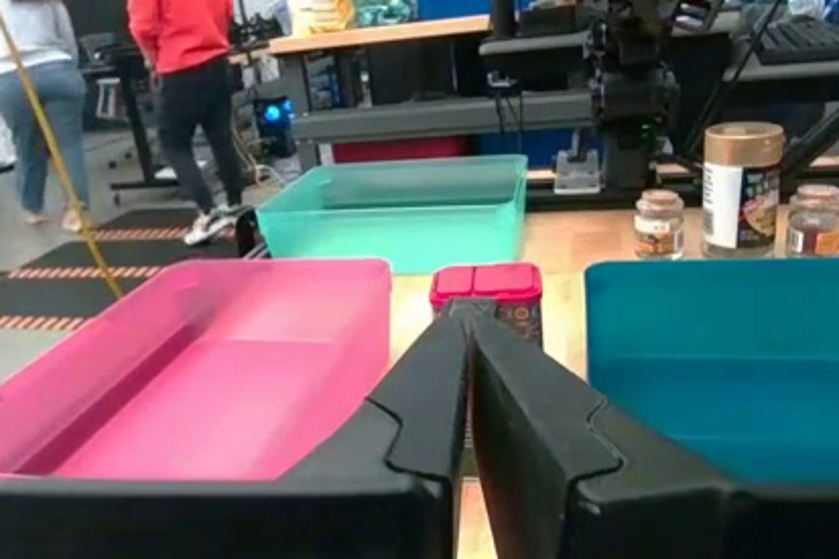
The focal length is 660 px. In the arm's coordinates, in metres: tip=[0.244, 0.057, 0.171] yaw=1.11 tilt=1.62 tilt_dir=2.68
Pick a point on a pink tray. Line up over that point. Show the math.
Pink tray: pixel (208, 379)
Spot straight below the gripper: below the picture
Gap right in the picture ≈ -0.177 m
Gap up in the picture ≈ 0.329 m
Picture right, in the arm's axes = (cos(yaw), sin(yaw)) = (cos(1.11), sin(1.11)) = (0.445, 0.896)
Picture up, in the arm's axes = (-sin(yaw), cos(yaw)) = (-0.896, 0.445)
Move = gap right * picture right + gap up * picture up = -0.177 * (0.445, 0.896) + 0.329 * (-0.896, 0.445) = (-0.374, -0.012) m
Target = tip + move = (0.244, 0.057) + (-0.374, -0.012) = (-0.130, 0.045) m
Distance to move = sqrt((-0.374)^2 + (-0.012)^2) = 0.374 m
Lined up before moving (within 0.02 m)? 0.374 >= 0.02, so no
